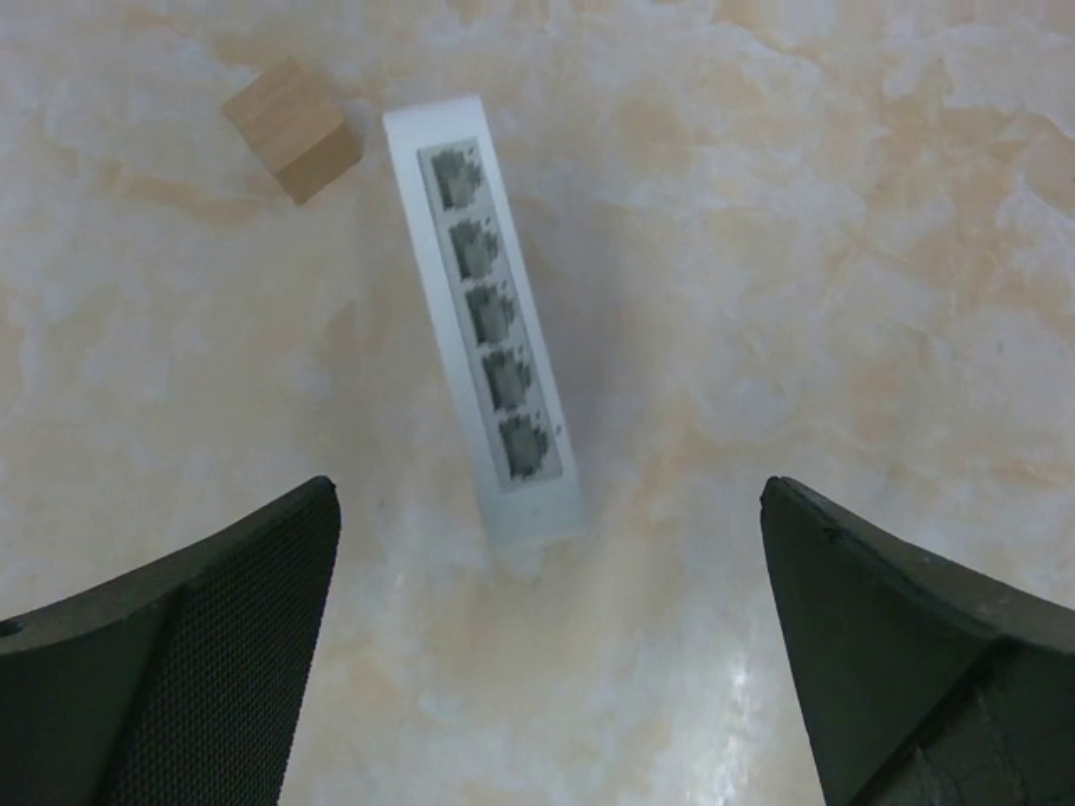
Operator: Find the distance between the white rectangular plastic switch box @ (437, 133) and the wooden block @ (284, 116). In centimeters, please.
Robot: 7
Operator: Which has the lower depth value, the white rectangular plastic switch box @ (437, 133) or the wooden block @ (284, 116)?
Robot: white rectangular plastic switch box
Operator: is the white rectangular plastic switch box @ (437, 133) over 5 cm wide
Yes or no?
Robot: No
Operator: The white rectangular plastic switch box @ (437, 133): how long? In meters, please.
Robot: 0.10
